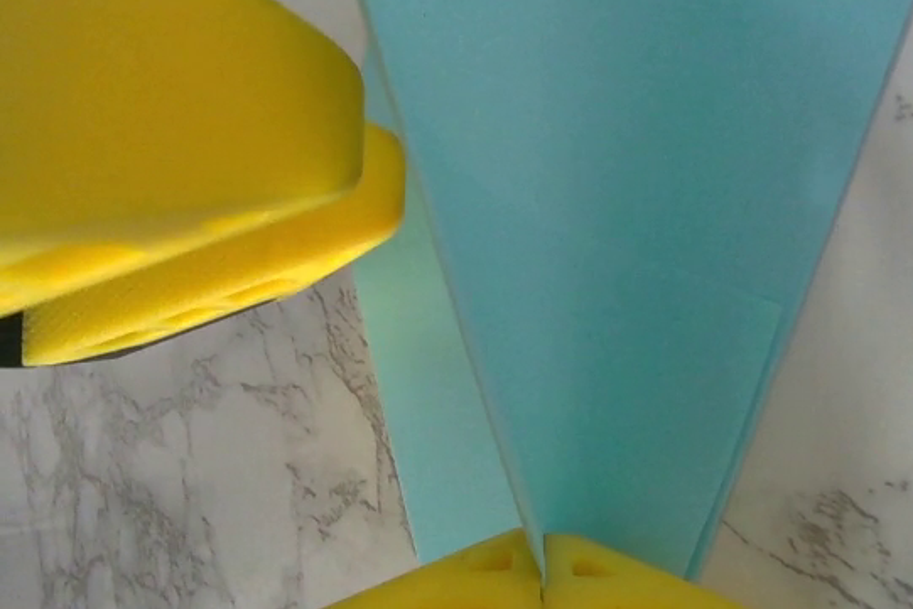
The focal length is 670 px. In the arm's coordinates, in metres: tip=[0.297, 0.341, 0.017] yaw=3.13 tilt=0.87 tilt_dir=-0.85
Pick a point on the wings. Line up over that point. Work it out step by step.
Wings: pixel (659, 204)
Going straight down, the gripper lands at: (567, 561)
Offset right in the picture: about 0.017 m
Offset up in the picture: about 0.050 m
Picture right, in the arm's axes = (cos(yaw), sin(yaw)) = (cos(3.13), sin(3.13)) = (-1.000, 0.012)
Picture up, in the arm's axes = (-sin(yaw), cos(yaw)) = (-0.012, -1.000)
Move = offset right * picture right + offset up * picture up = 0.017 * (-1.000, 0.012) + 0.050 * (-0.012, -1.000) = (-0.018, -0.050) m
Goal = tip + move = (0.297, 0.341) + (-0.018, -0.050) = (0.279, 0.291) m
Length of the move = sqrt((-0.018)^2 + (-0.050)^2) = 0.053 m
Lined up to begin with (within 0.02 m)? 0.053 >= 0.02, so no
